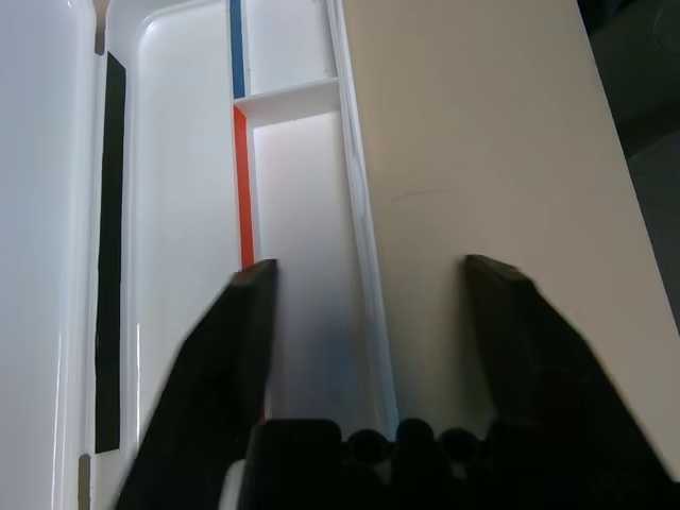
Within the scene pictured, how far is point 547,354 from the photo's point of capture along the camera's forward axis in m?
0.074

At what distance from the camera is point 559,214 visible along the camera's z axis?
4.87 inches

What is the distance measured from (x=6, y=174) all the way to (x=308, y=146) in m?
0.090

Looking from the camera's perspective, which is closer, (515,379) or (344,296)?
(515,379)

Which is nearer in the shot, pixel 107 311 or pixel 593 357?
pixel 593 357

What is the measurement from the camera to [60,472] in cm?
11.3

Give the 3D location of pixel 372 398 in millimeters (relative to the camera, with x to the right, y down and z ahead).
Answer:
(9, 40, 119)

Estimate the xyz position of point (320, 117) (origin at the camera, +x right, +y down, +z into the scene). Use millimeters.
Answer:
(-7, -46, 139)

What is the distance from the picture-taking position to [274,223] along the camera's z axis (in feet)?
0.433

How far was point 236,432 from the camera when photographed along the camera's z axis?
0.080m

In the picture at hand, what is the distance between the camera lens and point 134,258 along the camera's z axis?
13.6 cm

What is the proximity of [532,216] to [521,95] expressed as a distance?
0.041 m

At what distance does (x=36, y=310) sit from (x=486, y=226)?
0.439 ft

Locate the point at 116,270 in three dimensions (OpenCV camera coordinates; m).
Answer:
(-0.072, 0.004, 0.134)

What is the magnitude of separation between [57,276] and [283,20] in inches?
4.51

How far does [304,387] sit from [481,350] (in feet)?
0.168

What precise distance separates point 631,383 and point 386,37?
13.1 centimetres

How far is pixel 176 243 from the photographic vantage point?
135mm

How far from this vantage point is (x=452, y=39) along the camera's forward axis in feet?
0.466

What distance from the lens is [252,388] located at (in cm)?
8.5
